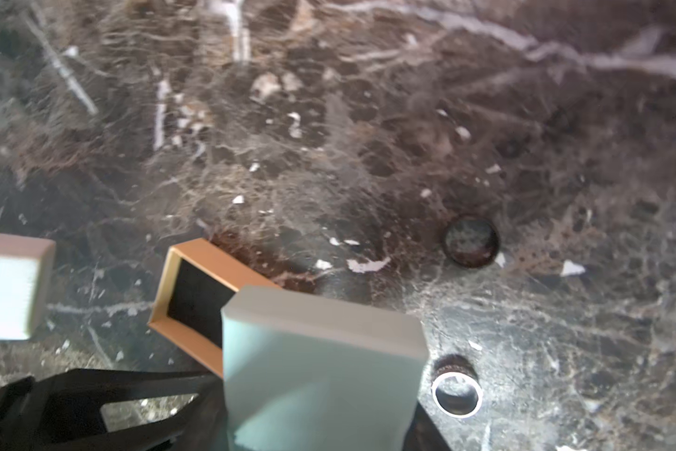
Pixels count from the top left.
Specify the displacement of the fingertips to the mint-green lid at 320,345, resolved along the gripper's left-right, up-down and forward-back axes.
right: 0.003 m / up: 0.028 m / back: 0.006 m

